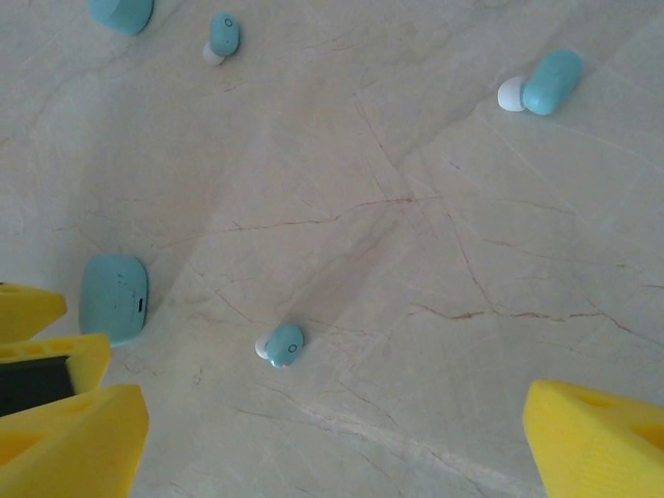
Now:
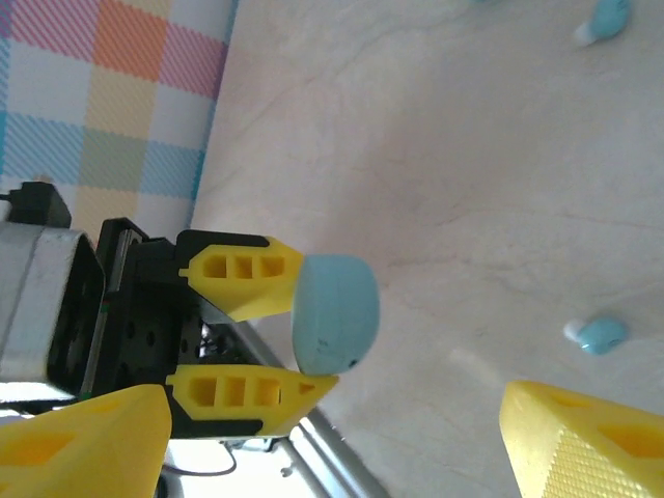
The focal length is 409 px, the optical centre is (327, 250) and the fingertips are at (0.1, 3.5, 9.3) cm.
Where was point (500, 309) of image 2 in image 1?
[208, 347]
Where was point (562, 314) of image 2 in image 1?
[256, 334]
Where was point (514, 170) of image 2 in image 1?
[191, 195]
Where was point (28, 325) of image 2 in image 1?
out of view
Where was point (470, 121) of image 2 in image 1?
[148, 155]
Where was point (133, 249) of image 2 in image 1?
out of view
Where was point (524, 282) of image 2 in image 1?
[221, 310]
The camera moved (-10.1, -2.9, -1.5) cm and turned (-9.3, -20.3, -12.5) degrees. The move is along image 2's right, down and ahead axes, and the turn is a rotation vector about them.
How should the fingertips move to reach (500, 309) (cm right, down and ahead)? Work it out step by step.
Match in image 1: (208, 347)
Lens distortion: small
With the camera's turn undone = (208, 347) rotated by (9.3, 20.3, 12.5) degrees = (346, 265)
Disparity in x = 346 - 500 = -154 px
Pixels from centre = 346 - 327 = 19 px
Depth = (focal length * move right - pixels from centre * move ahead) / disparity = (409 * (-10.1) - 19 * (-1.5)) / (-154) = (-4130.9 - (-28.5)) / (-154) = -4102.4 / (-154) = 26.6 cm
Right of the camera ≈ 11.4 cm
Down from the camera ≈ 3.9 cm
Offset = (right, down, depth) - fingertips = (11.4, 3.9, 26.6) - (0.1, 3.5, 9.3) = (11.3, 0.4, 17.3) cm
Between the fingers? no
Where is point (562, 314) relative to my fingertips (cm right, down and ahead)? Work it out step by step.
Match in image 1: (256, 334)
Lens distortion: small
With the camera's turn undone = (256, 334) rotated by (9.3, 20.3, 12.5) degrees = (393, 265)
Disparity in x = 393 - 562 = -169 px
Pixels from centre = 393 - 327 = 66 px
Depth = (focal length * move right - pixels from centre * move ahead) / disparity = (409 * (-10.1) - 66 * (-1.5)) / (-169) = (-4130.9 - (-99)) / (-169) = -4031.9 / (-169) = 23.9 cm
Right of the camera ≈ 14.0 cm
Down from the camera ≈ 3.8 cm
Offset = (right, down, depth) - fingertips = (14.0, 3.8, 23.9) - (0.1, 3.5, 9.3) = (13.9, 0.3, 14.6) cm
Between the fingers? no
